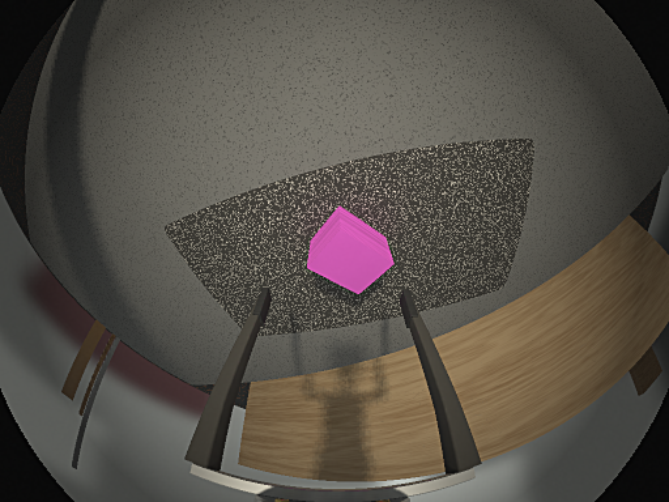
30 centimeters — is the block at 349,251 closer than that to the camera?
Yes

